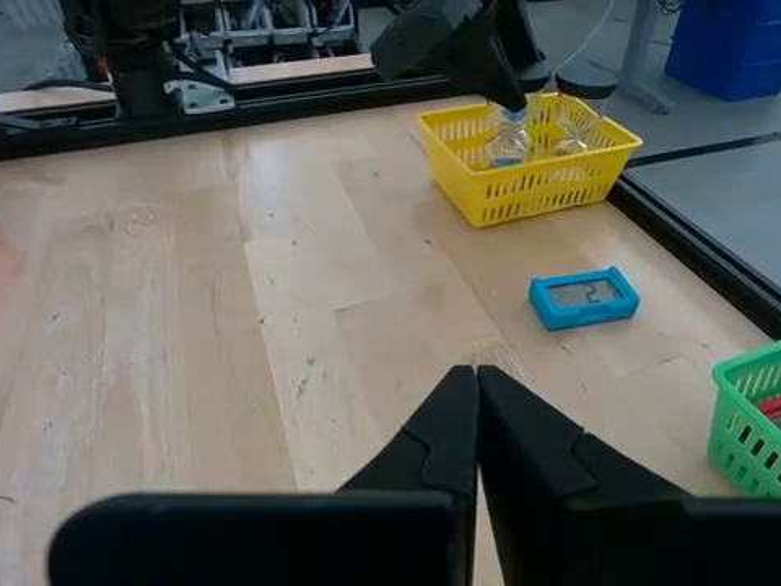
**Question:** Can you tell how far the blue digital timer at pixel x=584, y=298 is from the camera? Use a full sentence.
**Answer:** The distance from the camera to the blue digital timer at pixel x=584, y=298 is 34.3 cm.

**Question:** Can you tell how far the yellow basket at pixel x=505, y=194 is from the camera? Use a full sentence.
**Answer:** The distance from the camera to the yellow basket at pixel x=505, y=194 is 40.3 cm.

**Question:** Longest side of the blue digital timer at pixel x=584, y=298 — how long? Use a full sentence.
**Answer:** The longest visible dimension of the blue digital timer at pixel x=584, y=298 is 6.6 cm.

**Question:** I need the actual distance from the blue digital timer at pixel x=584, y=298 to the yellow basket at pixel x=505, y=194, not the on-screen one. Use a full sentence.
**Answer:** The 3D distance between the blue digital timer at pixel x=584, y=298 and the yellow basket at pixel x=505, y=194 comes to 10.7 cm.

